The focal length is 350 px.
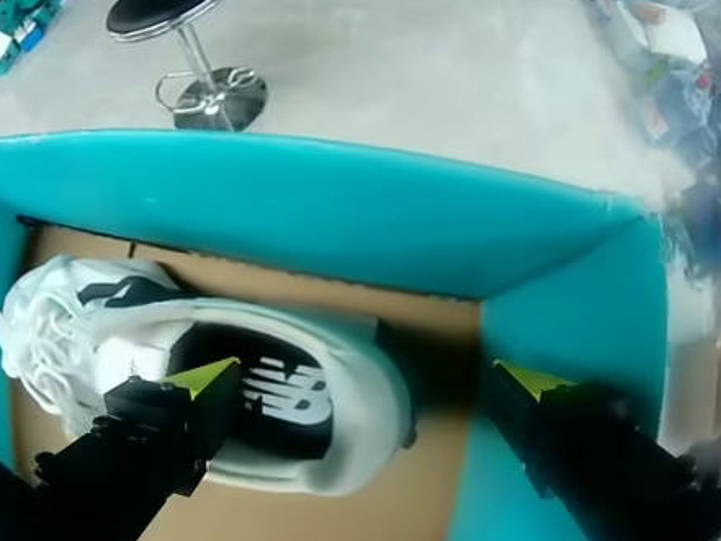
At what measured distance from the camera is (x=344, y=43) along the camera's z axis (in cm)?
119.0

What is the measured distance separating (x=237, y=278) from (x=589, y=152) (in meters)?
1.45

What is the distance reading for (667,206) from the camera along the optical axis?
109.7 cm

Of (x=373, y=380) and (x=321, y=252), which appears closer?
(x=373, y=380)

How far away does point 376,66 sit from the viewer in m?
1.17

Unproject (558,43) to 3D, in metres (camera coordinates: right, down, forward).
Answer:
(1.003, -1.131, 1.252)

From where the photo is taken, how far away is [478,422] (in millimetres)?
189

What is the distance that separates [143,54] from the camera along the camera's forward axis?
3.855 feet

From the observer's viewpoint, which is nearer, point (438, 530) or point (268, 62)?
point (438, 530)

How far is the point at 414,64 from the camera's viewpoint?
3.854 ft

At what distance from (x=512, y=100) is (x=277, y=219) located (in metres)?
1.38

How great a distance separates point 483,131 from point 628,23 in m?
1.34

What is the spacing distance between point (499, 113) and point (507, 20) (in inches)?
26.58

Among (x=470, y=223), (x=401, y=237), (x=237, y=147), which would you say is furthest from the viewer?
(x=401, y=237)

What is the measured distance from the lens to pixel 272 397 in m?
0.16

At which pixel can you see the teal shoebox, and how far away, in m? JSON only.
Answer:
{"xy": [270, 195], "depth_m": 0.103}

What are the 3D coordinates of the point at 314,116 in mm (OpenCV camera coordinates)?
(-164, -533, 1116)

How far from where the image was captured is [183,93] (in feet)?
3.61
